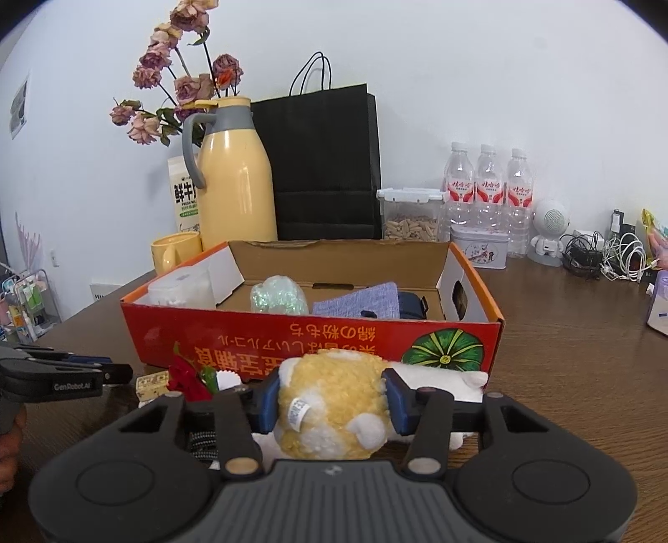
what's the real distance the surface at (132, 200) to the surface at (518, 193)
Answer: 1.079 m
what's the real distance the surface at (153, 308) to the surface at (524, 308)
Answer: 0.428 m
what's the real distance the surface at (383, 207) to the surface at (458, 148)
Answer: 0.209 m
The surface at (524, 308) and the surface at (153, 308): which is further from the camera?
Answer: the surface at (524, 308)
does the surface at (518, 193) sit further than 1.1 m away from the lens
Answer: no
Would you say the surface at (458, 148) or the surface at (381, 400) is farther from the camera?
Answer: the surface at (458, 148)
How much distance separates the camera from the surface at (132, 200)?
Answer: 0.824 m
How far is the surface at (383, 207) from where the picture was taken?
Answer: 0.526 m
